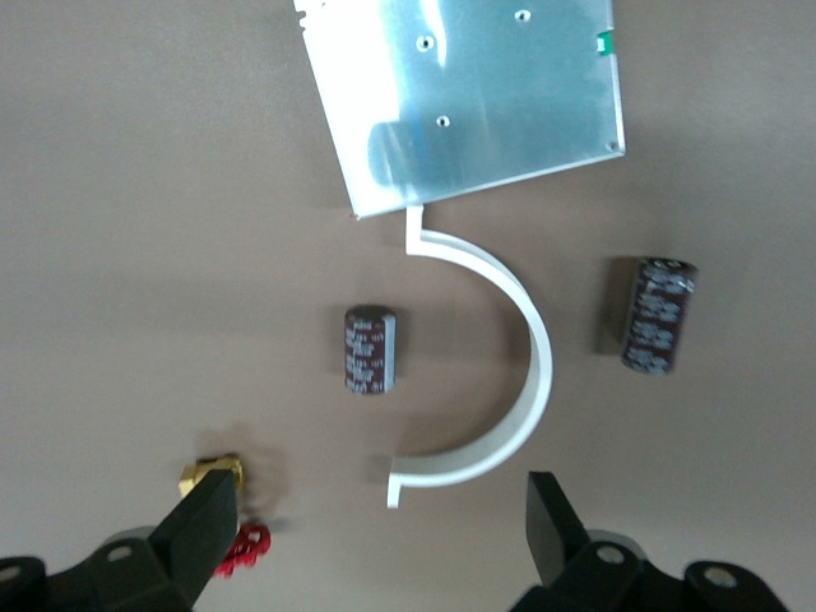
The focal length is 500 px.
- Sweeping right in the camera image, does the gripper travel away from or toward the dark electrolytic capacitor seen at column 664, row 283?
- toward
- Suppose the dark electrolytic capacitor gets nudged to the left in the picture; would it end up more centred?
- yes
